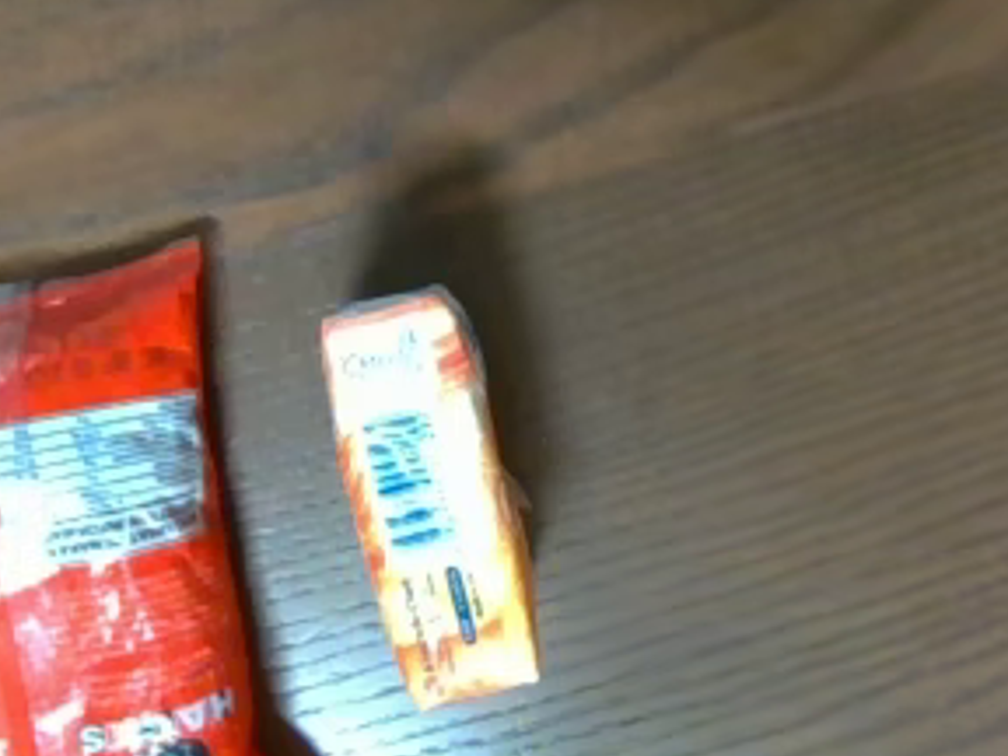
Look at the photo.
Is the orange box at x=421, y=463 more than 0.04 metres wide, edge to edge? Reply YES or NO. NO
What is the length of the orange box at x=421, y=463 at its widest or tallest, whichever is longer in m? 0.076
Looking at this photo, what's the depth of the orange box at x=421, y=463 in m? 0.208
